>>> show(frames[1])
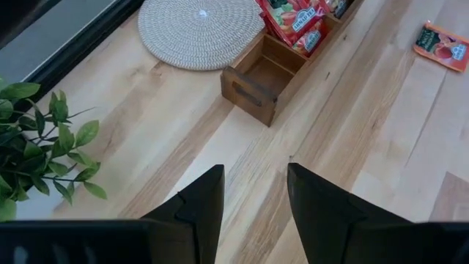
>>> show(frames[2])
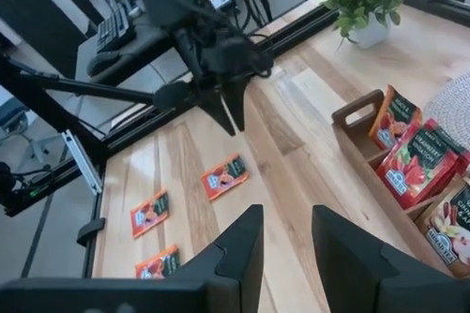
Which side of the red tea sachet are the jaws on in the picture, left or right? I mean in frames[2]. Left.
